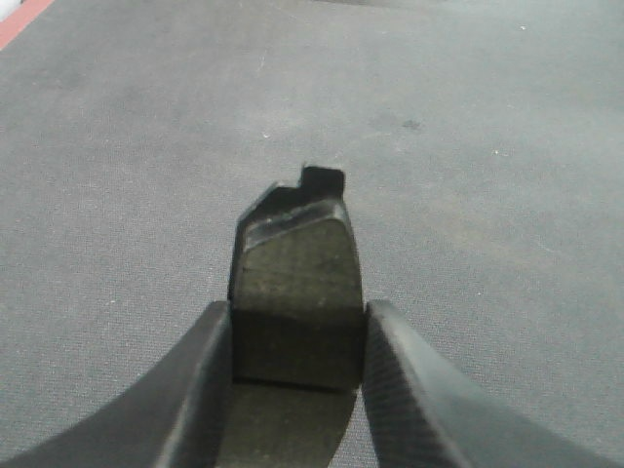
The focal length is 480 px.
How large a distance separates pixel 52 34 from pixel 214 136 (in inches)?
12.85

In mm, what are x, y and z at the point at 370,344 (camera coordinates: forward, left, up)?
(113, -16, -31)

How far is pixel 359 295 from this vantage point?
119mm

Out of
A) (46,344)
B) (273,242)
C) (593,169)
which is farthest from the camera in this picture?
(593,169)

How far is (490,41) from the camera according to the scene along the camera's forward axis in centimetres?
80.3

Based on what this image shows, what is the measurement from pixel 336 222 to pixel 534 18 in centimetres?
95.9

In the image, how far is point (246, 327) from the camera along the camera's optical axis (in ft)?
0.39

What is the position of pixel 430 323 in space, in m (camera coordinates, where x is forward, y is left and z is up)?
(0.393, -0.106, -0.090)

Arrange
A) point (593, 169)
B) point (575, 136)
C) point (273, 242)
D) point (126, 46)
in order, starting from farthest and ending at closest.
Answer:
point (126, 46) → point (575, 136) → point (593, 169) → point (273, 242)

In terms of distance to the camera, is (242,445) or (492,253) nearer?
(242,445)

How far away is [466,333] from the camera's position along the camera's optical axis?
389 mm

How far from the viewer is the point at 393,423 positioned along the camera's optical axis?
0.09 meters

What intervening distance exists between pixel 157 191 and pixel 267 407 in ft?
1.24

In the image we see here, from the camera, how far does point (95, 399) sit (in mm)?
328

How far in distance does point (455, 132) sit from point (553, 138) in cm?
12.4

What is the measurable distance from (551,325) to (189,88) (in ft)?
1.56

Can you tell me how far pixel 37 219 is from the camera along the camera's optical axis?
432 millimetres

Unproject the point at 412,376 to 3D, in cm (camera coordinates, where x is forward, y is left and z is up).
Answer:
(8.4, -1.9, -2.8)

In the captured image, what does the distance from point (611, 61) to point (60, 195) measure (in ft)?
2.75

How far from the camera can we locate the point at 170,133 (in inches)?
21.22

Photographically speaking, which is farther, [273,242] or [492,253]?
[492,253]

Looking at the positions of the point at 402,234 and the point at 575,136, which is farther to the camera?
the point at 575,136

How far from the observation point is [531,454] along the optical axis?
0.204ft
